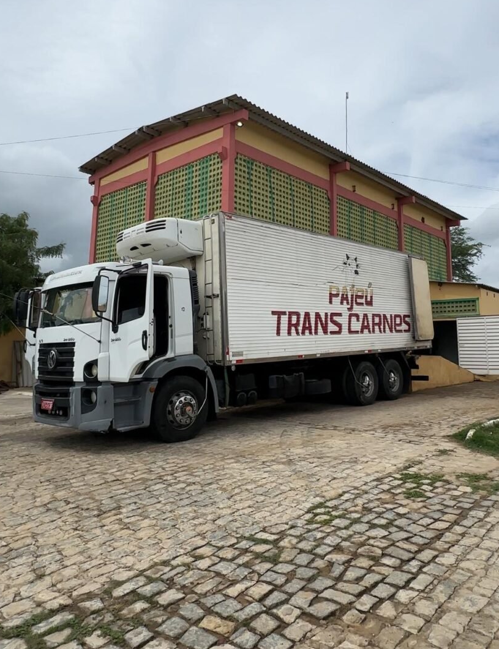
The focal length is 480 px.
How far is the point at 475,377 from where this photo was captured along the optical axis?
1833 cm

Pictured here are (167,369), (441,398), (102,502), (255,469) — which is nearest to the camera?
(102,502)

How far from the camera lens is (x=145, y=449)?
715 cm

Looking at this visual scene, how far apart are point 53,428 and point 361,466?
6210 mm

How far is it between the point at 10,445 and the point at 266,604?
634 cm

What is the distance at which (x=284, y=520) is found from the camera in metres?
4.06

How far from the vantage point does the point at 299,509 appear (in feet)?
14.1

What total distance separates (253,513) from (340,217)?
42.4 ft

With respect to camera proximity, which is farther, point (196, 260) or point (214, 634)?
point (196, 260)

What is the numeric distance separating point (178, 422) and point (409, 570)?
5005 millimetres

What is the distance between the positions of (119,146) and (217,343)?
10096 millimetres

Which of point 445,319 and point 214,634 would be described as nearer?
point 214,634

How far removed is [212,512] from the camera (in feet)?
14.1

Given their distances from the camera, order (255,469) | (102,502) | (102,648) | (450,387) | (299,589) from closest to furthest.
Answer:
(102,648) → (299,589) → (102,502) → (255,469) → (450,387)

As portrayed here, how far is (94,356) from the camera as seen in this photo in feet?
22.8

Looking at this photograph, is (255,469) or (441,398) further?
(441,398)

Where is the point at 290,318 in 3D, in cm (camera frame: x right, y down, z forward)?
(80, -12, 924)

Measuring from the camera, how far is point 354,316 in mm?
10914

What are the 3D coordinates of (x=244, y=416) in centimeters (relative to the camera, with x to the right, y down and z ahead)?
(-10, 202, 1061)

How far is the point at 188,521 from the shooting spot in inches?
162

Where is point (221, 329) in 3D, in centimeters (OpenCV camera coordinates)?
(-45, 7, 801)

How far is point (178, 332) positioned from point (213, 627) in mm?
5369

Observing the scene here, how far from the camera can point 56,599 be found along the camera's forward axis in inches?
116
